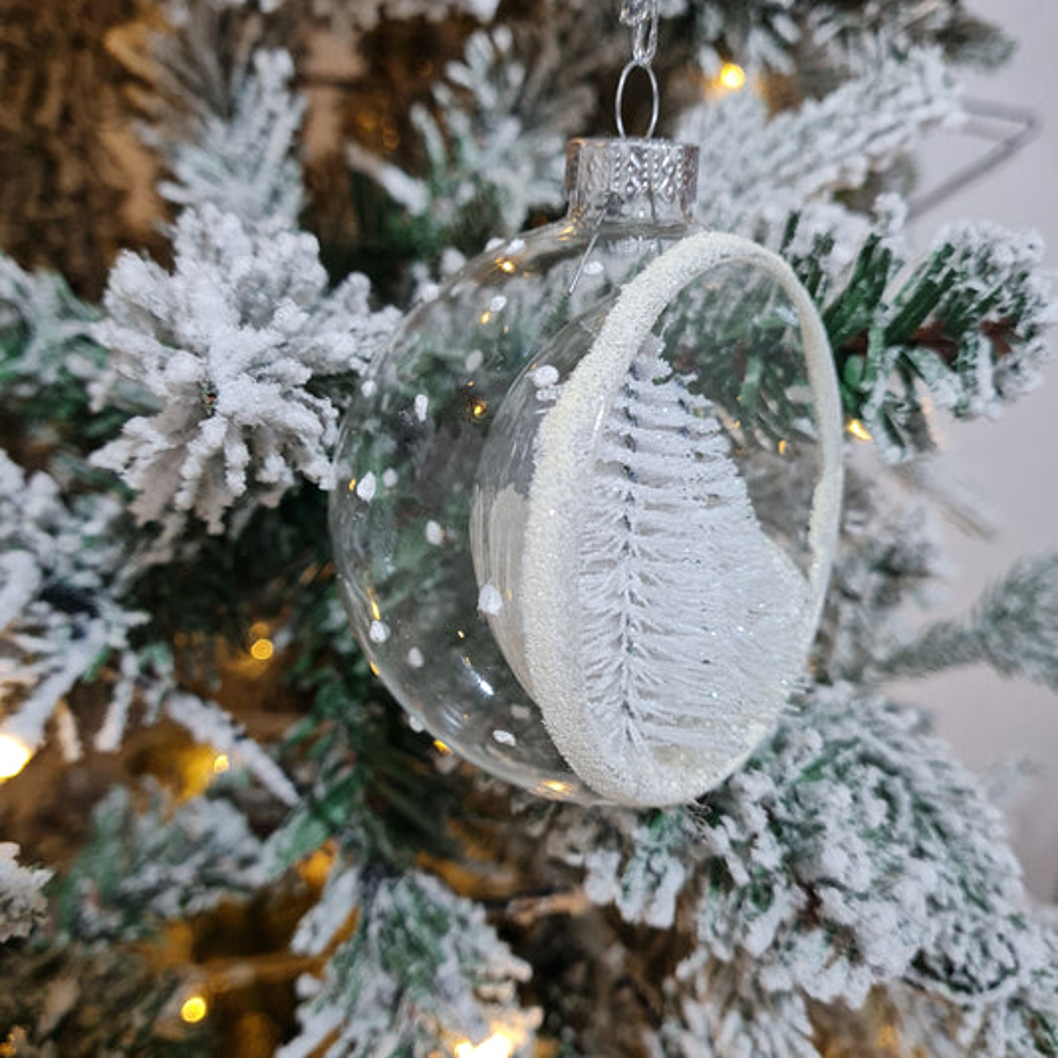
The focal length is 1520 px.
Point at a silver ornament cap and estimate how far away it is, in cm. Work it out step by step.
Position in the image: (632, 173)
Edge pixels: (566, 171), (697, 173)
Size in the image = sqrt((697 - 566)**2 + (173 - 171)**2) = 131 px
Physical size ~ 1.9 cm
Distance = focal length * physical size / size in the image = 1520 * 1.9 / 131 = 22.0 cm
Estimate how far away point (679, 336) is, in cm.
22.5
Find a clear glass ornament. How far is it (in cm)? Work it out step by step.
Position in the image: (487, 479)
Edge pixels: (493, 771), (671, 145)
Size in the image = sqrt((671 - 493)**2 + (771 - 145)**2) = 651 px
Physical size ~ 9.2 cm
Distance = focal length * physical size / size in the image = 1520 * 9.2 / 651 = 21.5 cm
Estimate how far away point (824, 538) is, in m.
0.244
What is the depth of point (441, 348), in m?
0.217
